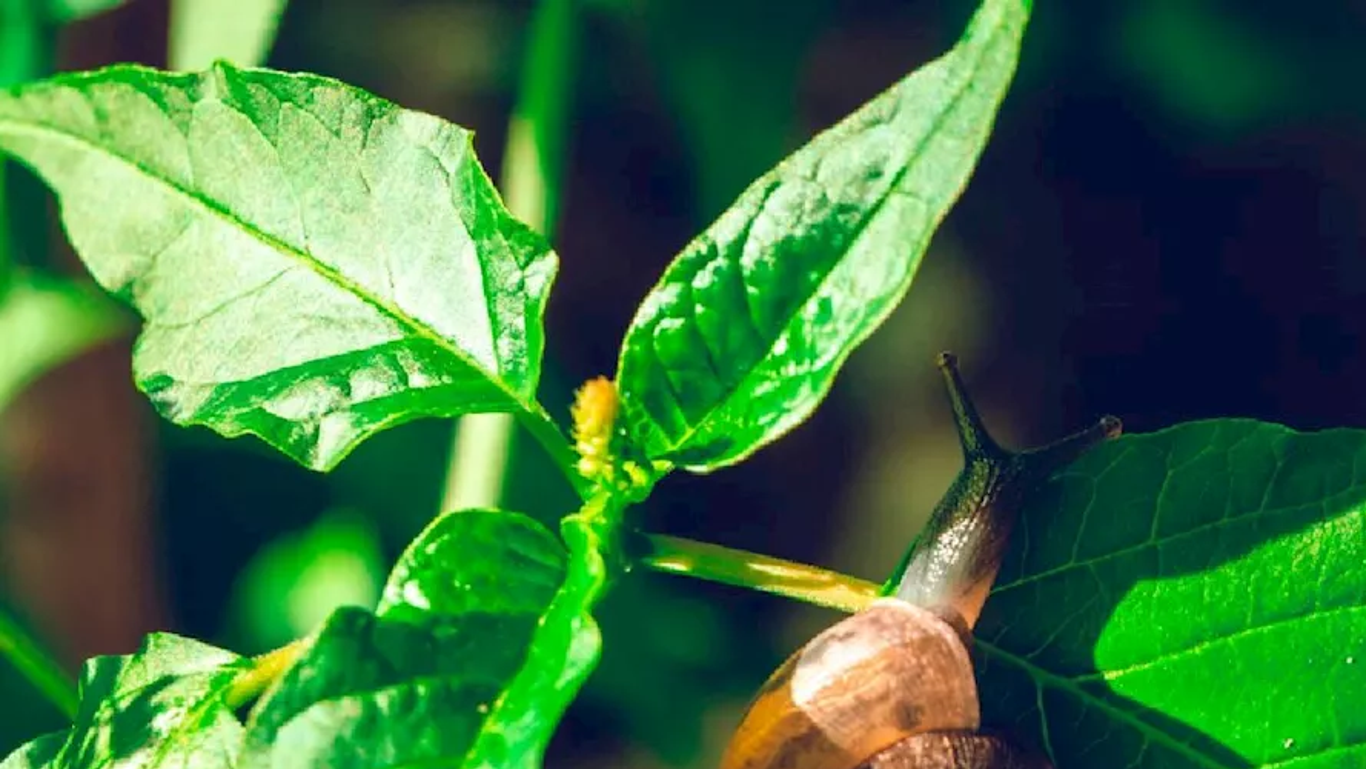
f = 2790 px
**Can I get the width of the plant stem at 758,572? In inches, please. Tell me briefly.**
Best guess: 0.1 inches.

**Compute the depth of the plant stem at 758,572 in camera coordinates. In inches, please. Answer in a sentence.**
It's about 6.8 inches away.

